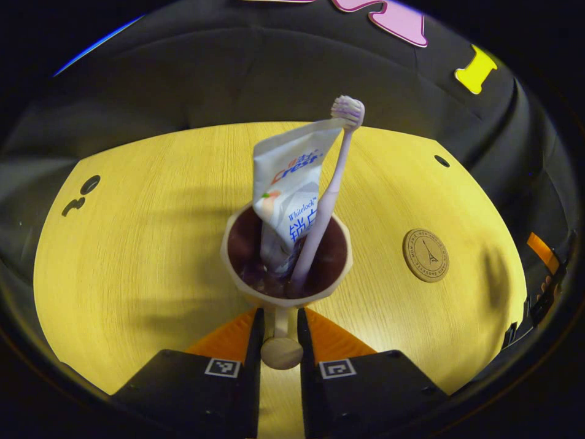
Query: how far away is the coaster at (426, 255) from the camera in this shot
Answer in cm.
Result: 22.8 cm
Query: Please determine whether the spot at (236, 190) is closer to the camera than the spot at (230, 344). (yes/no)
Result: No
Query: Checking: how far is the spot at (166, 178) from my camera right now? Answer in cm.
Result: 24.4 cm
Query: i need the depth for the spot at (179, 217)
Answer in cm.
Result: 21.2 cm
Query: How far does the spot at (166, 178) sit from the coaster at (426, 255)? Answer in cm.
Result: 39.8 cm
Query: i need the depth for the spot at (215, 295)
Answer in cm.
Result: 16.8 cm
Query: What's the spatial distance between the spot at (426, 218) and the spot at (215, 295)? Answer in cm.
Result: 32.4 cm
